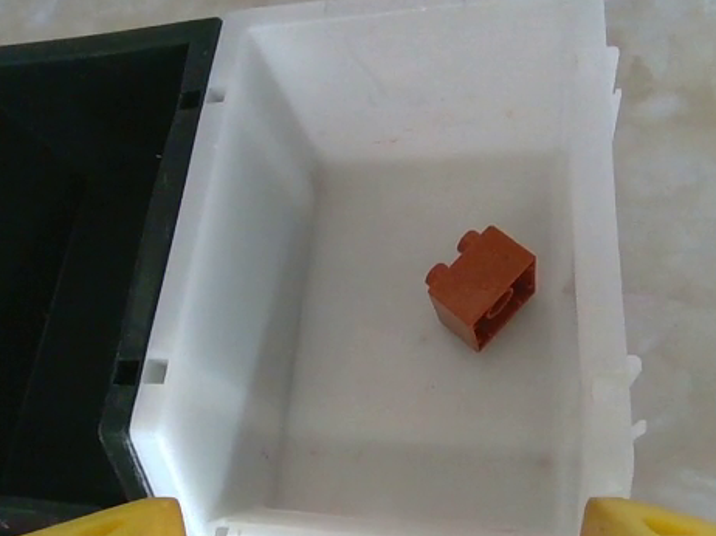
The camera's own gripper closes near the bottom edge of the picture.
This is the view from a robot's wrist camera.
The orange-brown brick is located 11.4 centimeters from the end effector's fingertips.
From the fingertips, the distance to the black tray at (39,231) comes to 23.9 centimeters.
